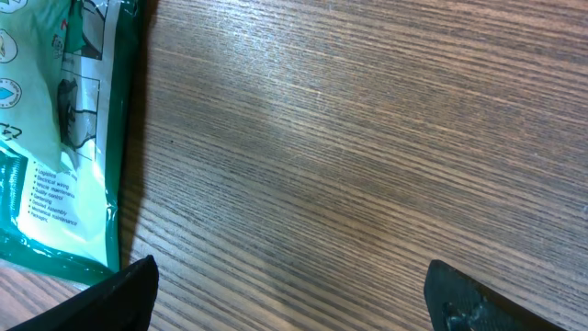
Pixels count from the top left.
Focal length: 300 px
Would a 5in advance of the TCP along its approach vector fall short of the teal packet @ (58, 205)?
nope
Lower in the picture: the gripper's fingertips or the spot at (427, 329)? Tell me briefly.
The spot at (427, 329) is lower in the picture.
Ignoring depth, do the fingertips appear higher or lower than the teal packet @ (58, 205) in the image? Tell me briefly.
The fingertips are lower in the image.
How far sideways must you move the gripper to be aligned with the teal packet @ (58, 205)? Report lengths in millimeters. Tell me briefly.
Measured left/right from the fingertips, the teal packet @ (58, 205) sits 126mm to the left.
